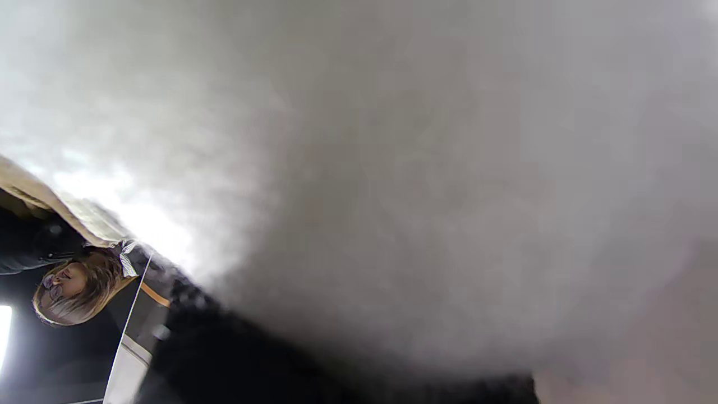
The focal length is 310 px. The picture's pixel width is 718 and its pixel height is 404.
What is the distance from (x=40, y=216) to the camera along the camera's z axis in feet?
0.63

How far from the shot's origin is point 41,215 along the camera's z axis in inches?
7.51

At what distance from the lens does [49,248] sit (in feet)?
0.63
